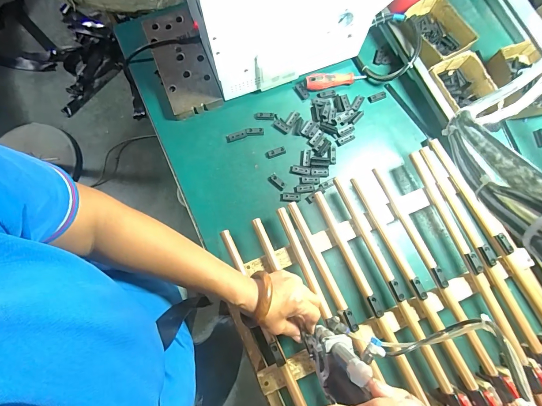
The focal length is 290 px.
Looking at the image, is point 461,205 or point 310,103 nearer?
point 461,205

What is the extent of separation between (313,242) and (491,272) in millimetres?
303

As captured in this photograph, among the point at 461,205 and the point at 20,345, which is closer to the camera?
the point at 20,345

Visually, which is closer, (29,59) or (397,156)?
(397,156)

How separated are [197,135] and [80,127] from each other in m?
1.275

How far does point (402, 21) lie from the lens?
23.19 inches

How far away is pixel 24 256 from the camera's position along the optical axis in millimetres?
216

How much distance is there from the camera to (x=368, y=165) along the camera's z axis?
58.8 cm

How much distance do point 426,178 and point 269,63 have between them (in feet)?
1.166

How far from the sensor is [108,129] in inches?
60.45

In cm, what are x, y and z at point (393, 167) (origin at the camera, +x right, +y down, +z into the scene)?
(24.5, -7.1, 59.2)

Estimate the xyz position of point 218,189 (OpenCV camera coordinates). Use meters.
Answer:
(-0.105, -0.026, 0.588)

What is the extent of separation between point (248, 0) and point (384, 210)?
0.396 meters

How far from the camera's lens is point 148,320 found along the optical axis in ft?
1.054

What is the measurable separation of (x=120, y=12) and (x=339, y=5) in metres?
0.892

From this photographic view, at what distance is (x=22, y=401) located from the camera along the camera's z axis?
168 millimetres

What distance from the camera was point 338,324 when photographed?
1.144ft

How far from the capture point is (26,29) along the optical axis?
1.721m

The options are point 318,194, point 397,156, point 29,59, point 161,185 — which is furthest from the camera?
point 29,59

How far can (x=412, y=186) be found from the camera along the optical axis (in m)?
0.581

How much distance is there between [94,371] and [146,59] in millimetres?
616

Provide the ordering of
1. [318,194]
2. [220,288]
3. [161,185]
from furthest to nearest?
1. [161,185]
2. [318,194]
3. [220,288]

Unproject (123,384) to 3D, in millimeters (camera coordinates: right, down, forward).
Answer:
(-120, 149, 241)
